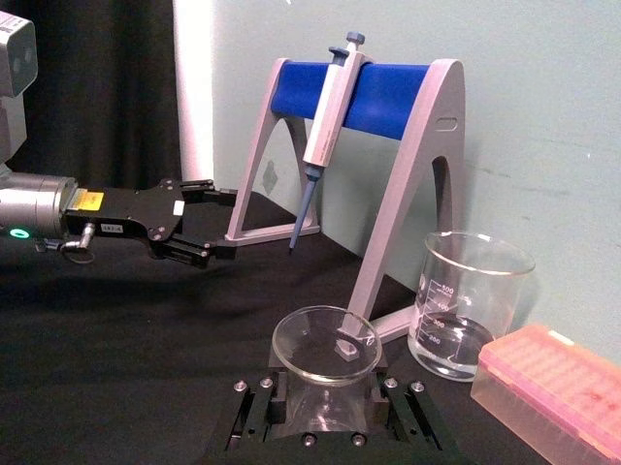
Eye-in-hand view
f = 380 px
In camera coordinates, the point at 305,223 has a depth of 66.6 centimetres.
In camera coordinates, the point at 458,398 has a depth of 33.6 centimetres.
In camera coordinates, the point at 591,282 has a depth of 32.8 centimetres.
